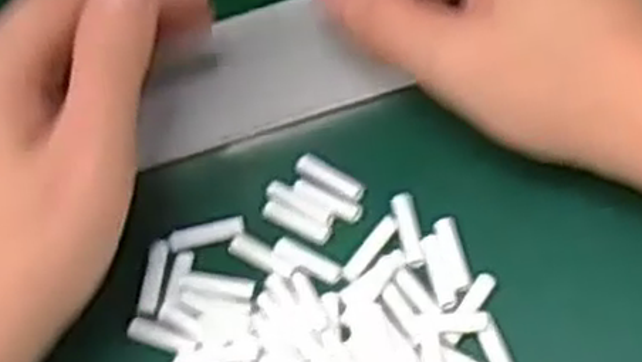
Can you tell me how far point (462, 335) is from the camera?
0.290 m

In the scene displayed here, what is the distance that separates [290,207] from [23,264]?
9.0cm

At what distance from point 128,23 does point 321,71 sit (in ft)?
0.295

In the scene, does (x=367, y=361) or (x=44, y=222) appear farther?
(x=367, y=361)

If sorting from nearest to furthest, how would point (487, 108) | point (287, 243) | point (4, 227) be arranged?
point (4, 227)
point (487, 108)
point (287, 243)

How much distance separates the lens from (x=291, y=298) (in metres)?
0.307

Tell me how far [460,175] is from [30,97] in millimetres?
127

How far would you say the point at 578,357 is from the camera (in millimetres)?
284

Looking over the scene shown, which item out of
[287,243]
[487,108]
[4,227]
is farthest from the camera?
[287,243]

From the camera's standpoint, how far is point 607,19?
270mm

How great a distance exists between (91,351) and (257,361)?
0.164 feet

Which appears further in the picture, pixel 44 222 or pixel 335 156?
pixel 335 156

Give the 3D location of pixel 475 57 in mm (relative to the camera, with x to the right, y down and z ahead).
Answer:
(43, -35, 285)

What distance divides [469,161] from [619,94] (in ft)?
0.194

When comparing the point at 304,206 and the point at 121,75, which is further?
the point at 304,206

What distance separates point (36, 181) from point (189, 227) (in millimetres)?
71

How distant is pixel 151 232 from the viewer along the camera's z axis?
327mm

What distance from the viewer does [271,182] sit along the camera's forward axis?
326 mm

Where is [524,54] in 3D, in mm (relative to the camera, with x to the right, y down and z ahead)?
(56, -35, 278)

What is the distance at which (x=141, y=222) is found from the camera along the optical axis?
1.078 ft

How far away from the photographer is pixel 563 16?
0.273m

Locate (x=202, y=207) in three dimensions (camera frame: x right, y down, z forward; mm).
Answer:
(-37, 8, 329)

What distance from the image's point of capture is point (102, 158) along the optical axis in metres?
0.272
